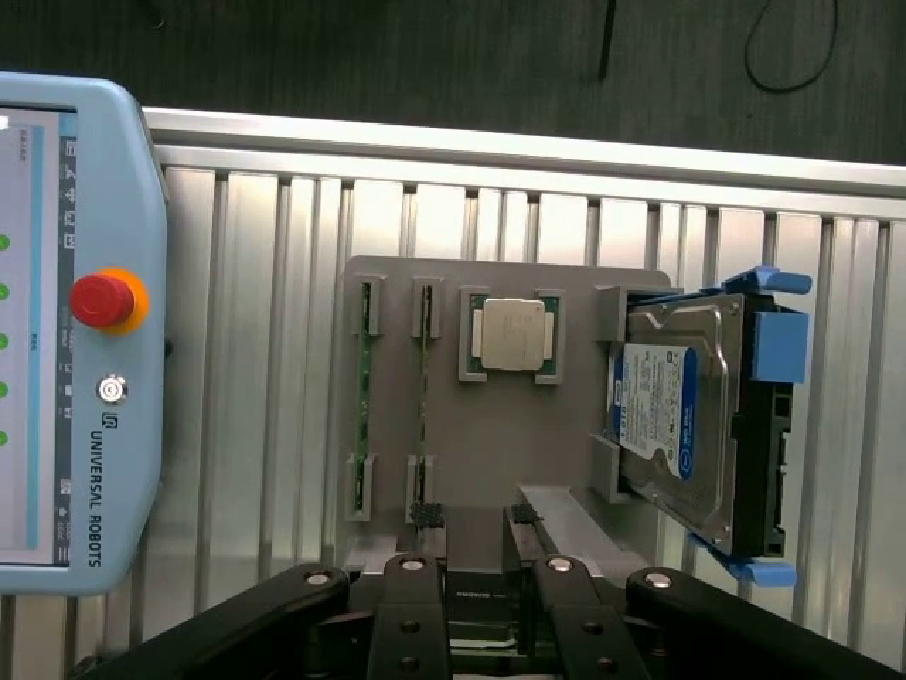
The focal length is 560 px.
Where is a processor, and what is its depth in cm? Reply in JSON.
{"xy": [514, 335], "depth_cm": 34.1}
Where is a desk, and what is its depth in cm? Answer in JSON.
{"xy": [256, 356], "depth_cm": 35.5}
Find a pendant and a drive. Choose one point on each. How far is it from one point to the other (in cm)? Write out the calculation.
Pendant: at (71, 342), depth ≈ 31.5 cm
Drive: at (667, 411), depth ≈ 26.6 cm
Difference in the image plane ≈ 32.2 cm
Depth difference = 31.5 − 26.6 = 4.9 cm
Straight-line distance = √(difference in the image plane² + depth difference²) = √(32.2² + 4.9²) = 32.6 cm
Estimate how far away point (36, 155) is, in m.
0.309
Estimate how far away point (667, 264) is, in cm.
36.6
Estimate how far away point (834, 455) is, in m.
0.374
